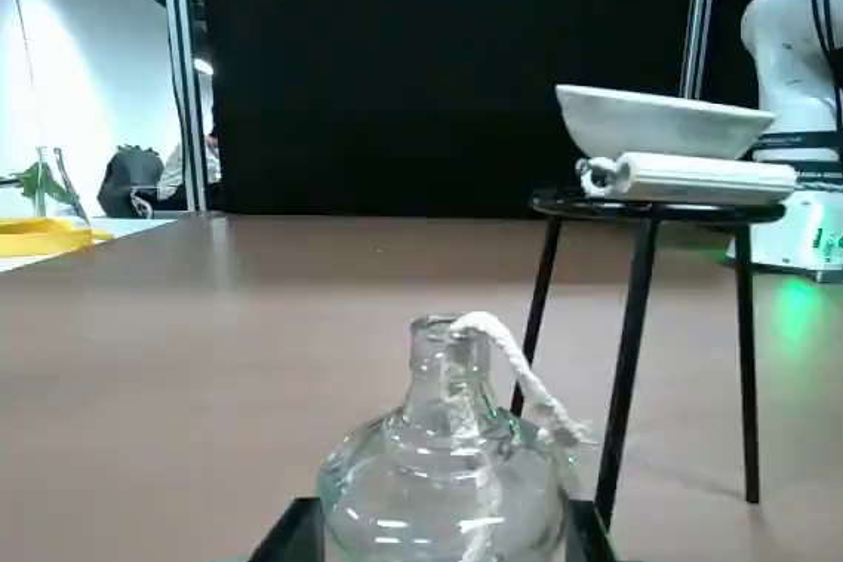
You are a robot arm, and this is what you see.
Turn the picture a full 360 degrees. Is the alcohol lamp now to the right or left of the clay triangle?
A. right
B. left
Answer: B. left
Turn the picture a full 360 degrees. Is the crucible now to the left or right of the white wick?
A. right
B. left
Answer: A. right
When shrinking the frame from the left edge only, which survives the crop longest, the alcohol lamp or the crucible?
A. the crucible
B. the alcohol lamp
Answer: A. the crucible
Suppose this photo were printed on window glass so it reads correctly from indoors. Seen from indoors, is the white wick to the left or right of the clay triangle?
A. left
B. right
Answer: A. left
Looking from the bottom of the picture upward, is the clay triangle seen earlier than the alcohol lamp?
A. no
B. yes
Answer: A. no
